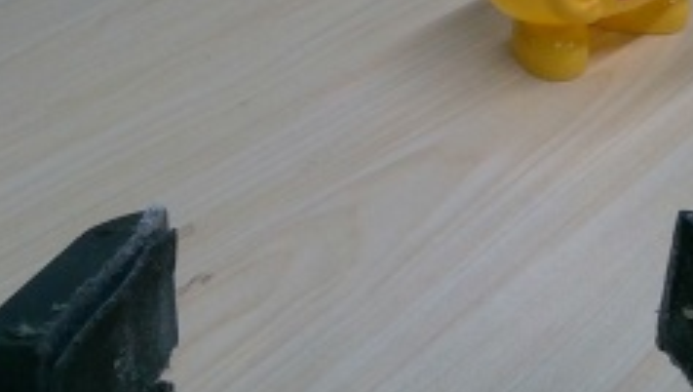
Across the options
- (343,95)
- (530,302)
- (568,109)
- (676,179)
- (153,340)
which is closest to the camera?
(153,340)

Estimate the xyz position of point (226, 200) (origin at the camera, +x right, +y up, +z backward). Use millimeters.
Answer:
(-49, -2, -262)

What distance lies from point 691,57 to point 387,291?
185 mm

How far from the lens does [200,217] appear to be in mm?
257

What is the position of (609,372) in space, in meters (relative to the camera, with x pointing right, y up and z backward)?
(0.078, -0.053, -0.185)

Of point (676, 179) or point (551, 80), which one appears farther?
point (551, 80)

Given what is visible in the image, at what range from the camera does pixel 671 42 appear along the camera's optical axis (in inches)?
11.58

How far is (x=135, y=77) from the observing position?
33.9 cm

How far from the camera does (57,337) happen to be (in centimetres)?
6.6

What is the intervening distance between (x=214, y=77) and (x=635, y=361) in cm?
23.6

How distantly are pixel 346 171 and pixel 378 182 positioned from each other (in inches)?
0.62

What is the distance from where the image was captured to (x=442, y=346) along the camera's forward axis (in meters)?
0.199

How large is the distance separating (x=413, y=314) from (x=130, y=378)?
0.454 ft

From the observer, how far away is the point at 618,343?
191mm

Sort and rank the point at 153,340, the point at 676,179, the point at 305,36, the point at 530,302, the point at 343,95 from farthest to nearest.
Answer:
the point at 305,36, the point at 343,95, the point at 676,179, the point at 530,302, the point at 153,340

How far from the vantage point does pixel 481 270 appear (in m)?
0.218

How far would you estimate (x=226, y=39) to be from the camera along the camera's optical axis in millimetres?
354

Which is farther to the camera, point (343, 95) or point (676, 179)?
point (343, 95)

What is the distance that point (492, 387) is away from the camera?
0.187m

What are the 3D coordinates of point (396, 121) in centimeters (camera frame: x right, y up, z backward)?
(2.2, 3.3, -28.2)

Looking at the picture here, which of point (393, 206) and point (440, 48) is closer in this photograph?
point (393, 206)

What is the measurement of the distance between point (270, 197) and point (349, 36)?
120mm

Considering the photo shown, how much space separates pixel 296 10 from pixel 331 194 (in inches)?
6.10
